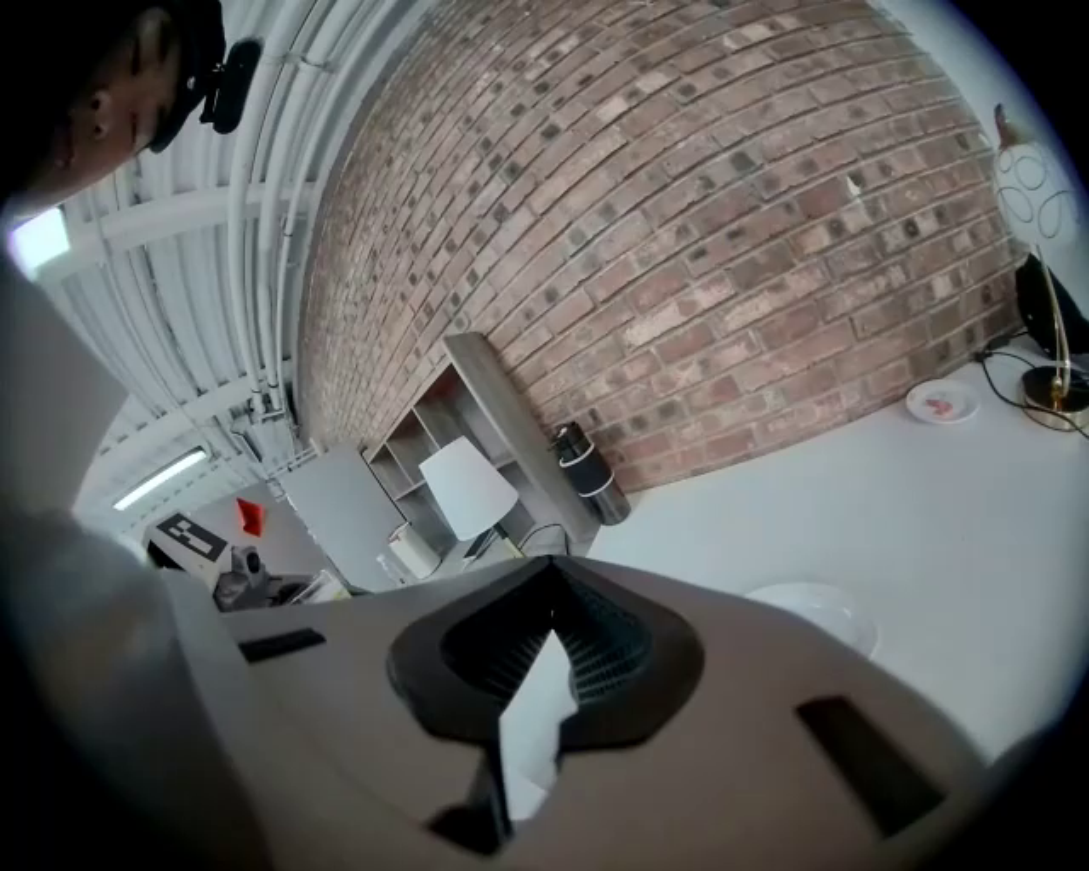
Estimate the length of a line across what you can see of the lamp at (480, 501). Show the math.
True span ≈ 14.4 cm
Edge pixels: (448, 520), (510, 484)
Span in pixels = sqrt((510 - 448)^2 + (520 - 484)^2) = 72 px
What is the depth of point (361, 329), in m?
0.927
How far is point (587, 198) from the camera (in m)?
0.397
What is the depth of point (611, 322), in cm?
49.4
